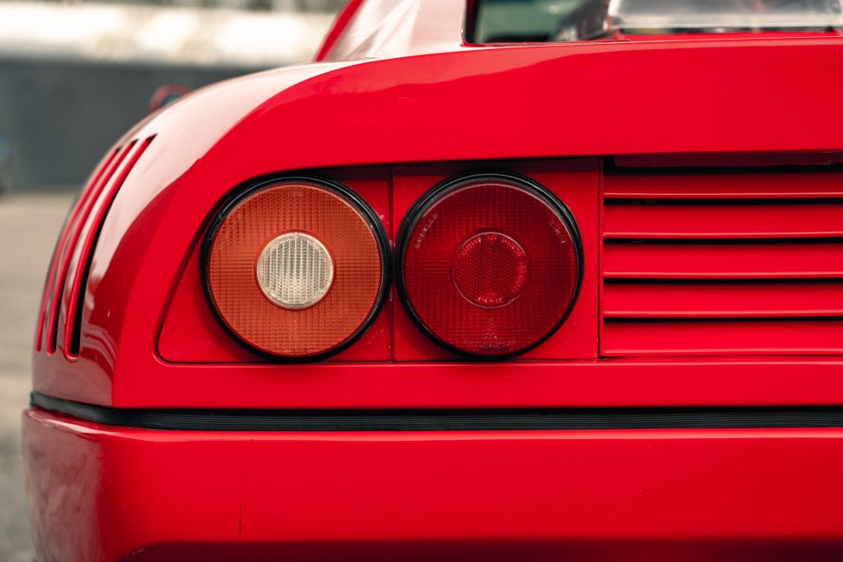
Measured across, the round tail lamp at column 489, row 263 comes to 6.0 in.
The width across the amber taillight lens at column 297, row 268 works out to 5.9 in.
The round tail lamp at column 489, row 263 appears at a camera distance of 45.9 in.
